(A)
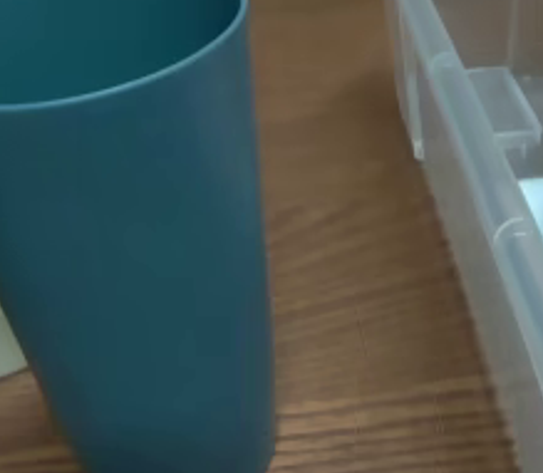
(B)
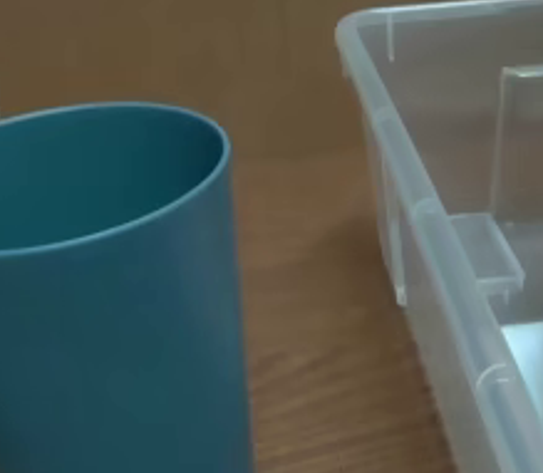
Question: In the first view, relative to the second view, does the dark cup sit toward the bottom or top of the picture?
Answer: top

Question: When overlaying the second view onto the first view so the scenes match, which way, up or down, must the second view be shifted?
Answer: up

